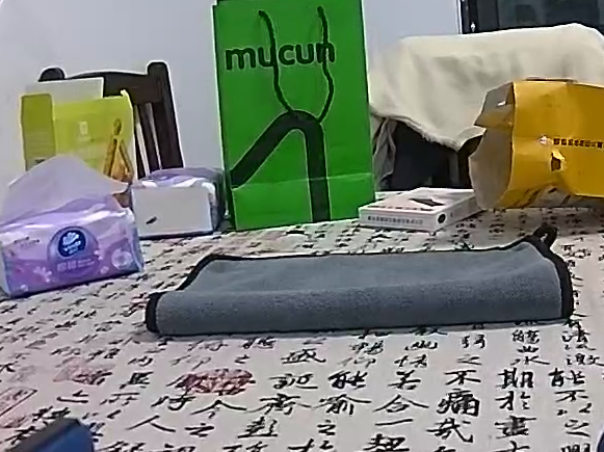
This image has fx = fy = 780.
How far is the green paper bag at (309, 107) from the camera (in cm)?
92.8
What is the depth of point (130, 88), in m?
1.541
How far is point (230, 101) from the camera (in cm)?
88.0
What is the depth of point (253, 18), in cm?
86.7
